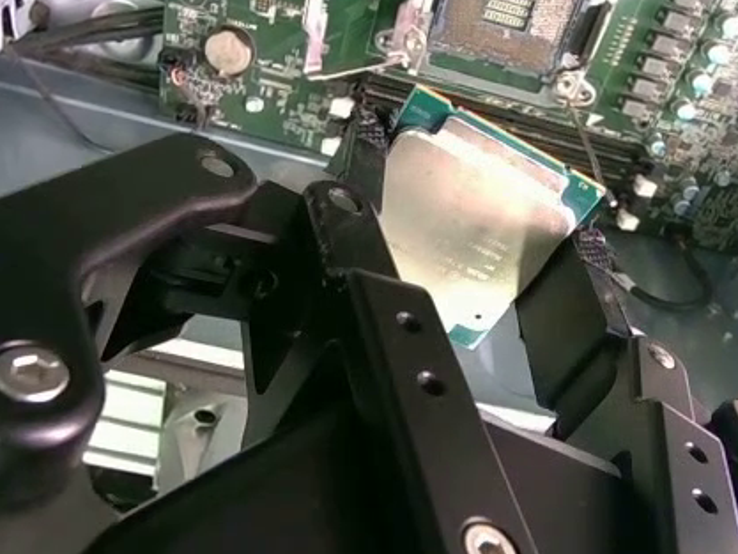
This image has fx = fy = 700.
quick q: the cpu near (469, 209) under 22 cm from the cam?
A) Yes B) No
A
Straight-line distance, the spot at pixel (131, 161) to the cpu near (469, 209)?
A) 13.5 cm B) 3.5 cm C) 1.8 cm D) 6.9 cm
D
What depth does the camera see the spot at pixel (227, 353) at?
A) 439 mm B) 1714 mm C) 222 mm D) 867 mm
C
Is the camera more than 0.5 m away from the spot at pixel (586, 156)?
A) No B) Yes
A
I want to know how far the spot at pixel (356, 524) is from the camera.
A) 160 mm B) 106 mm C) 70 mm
C
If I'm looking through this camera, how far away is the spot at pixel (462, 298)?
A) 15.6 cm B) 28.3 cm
A
